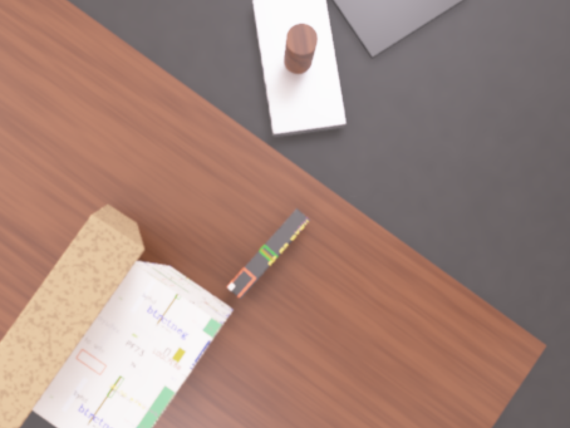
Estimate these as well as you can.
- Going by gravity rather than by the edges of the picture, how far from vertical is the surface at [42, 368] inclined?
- About 73 degrees
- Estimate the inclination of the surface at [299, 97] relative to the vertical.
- About 90 degrees
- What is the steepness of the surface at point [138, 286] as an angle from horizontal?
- About 0 degrees
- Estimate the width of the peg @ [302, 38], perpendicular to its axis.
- About 2.3 cm
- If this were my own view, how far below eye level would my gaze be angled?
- About 82 degrees
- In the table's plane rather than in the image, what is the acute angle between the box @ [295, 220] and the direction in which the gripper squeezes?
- About 49 degrees
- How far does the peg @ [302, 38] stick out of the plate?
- About 3.4 cm
